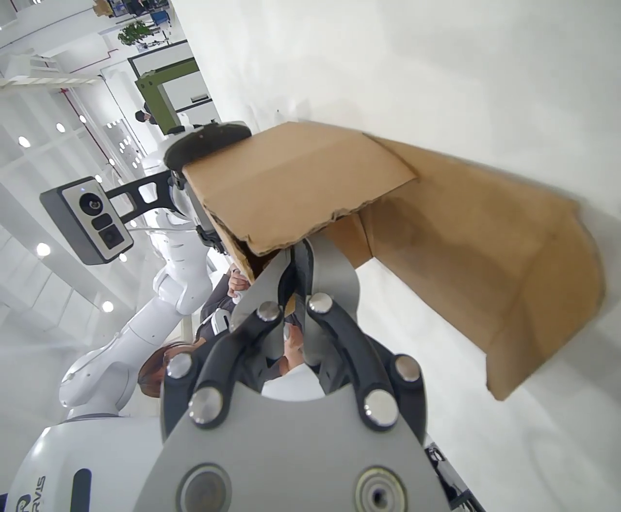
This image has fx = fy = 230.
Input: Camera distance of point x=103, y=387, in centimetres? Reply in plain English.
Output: The estimated depth of point x=103, y=387 from the camera is 45 centimetres.
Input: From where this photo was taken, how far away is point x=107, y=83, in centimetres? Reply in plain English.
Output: From the lens, point x=107, y=83 is about 498 centimetres away.
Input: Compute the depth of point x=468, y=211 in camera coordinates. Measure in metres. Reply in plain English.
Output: The depth of point x=468, y=211 is 0.07 metres.
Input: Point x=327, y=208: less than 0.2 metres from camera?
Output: Yes
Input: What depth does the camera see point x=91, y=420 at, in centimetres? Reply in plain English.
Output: In this image, the depth of point x=91, y=420 is roughly 36 centimetres.
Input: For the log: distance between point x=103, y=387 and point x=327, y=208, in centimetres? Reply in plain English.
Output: The distance of point x=103, y=387 from point x=327, y=208 is about 64 centimetres.
